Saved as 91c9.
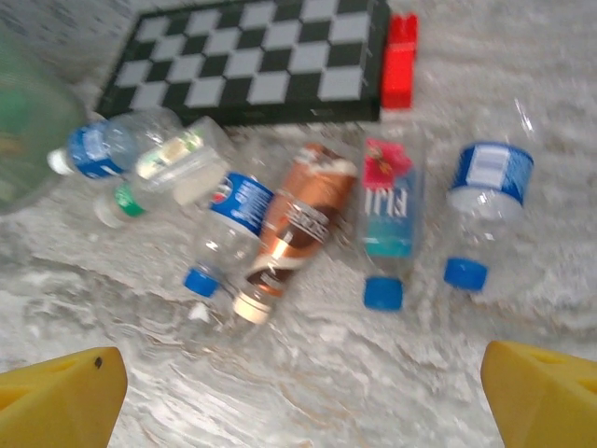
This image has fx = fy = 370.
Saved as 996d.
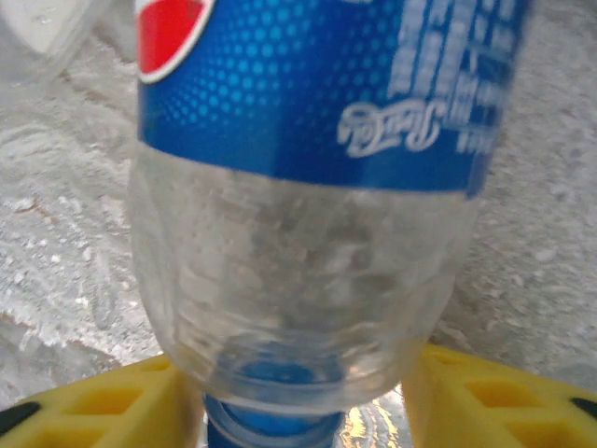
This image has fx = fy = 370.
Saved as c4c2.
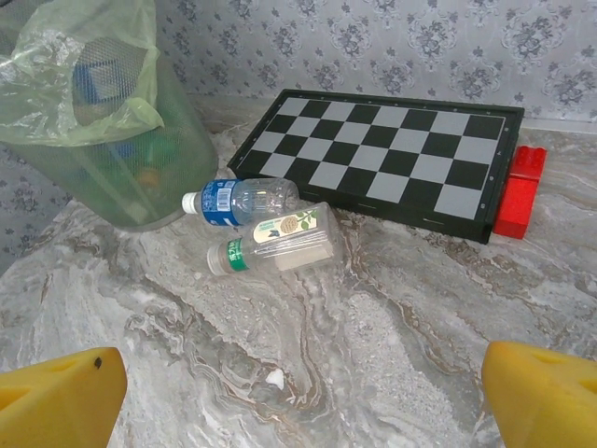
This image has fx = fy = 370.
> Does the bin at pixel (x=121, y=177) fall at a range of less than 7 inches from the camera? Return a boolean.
false
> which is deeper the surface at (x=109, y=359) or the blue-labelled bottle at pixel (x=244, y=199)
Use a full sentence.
The blue-labelled bottle at pixel (x=244, y=199) is the more distant one.
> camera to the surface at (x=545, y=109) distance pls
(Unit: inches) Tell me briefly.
19.2 inches from the camera.
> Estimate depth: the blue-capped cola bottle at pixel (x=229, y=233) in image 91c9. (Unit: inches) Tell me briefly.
Roughly 12.8 inches from the viewpoint.
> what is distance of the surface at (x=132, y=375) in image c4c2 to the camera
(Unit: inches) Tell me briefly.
Roughly 16.8 inches.
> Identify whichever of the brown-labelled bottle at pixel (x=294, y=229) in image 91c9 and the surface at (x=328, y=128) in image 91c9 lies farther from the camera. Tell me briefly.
The surface at (x=328, y=128) in image 91c9 sits farther back.
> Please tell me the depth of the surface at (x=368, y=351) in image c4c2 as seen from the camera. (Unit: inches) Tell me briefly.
I'd estimate 14.5 inches.
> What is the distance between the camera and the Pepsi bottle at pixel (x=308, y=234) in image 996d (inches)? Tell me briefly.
It's 2.1 inches away.
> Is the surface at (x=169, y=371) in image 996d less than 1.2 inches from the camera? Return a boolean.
false
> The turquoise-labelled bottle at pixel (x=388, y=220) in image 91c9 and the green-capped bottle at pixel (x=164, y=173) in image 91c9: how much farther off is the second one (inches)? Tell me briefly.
I'd say 3.1 inches.
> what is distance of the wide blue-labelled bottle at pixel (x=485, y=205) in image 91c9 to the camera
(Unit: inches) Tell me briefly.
Close to 10.7 inches.
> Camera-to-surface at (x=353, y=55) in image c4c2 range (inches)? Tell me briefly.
Estimated at 21.7 inches.
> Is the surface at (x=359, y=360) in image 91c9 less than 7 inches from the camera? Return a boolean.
false
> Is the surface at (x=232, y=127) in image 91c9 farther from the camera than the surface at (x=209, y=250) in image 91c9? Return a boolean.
true
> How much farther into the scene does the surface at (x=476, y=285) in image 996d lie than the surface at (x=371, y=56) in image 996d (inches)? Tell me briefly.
Around 1.7 inches, I think.
